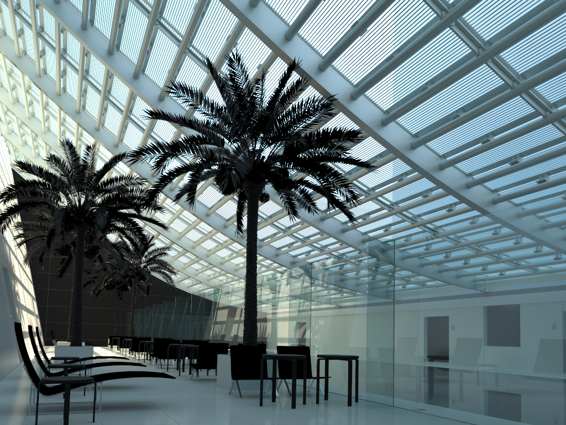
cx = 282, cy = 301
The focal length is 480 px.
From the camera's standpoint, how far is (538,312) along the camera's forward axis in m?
5.34

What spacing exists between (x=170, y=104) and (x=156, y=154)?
6776mm

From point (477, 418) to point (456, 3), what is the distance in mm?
7042

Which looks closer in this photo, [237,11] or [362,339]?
[362,339]

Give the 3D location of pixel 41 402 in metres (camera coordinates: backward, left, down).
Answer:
(-7.10, 3.56, 1.48)

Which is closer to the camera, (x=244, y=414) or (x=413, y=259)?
(x=244, y=414)

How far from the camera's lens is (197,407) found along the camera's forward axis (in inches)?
275

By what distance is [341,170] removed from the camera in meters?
14.6

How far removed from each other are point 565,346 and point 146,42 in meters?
13.0

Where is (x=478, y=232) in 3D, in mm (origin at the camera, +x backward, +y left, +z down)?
(-6172, -2510, -897)

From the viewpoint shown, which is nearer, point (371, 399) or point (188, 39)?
point (371, 399)

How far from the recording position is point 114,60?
1480 cm

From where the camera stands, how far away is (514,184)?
40.3 ft

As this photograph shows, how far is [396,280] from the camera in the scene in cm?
767

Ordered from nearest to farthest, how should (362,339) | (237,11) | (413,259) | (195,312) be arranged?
(413,259) < (362,339) < (237,11) < (195,312)

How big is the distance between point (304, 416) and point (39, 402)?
3975 mm

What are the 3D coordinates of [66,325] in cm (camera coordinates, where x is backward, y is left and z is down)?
(-3644, 1640, 177)

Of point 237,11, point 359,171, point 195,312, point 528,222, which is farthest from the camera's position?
point 195,312

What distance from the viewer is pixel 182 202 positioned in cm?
2160

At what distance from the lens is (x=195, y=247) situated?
27960mm

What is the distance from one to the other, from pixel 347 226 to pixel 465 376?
467 inches

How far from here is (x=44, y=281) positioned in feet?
118

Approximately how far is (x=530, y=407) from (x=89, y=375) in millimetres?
9906
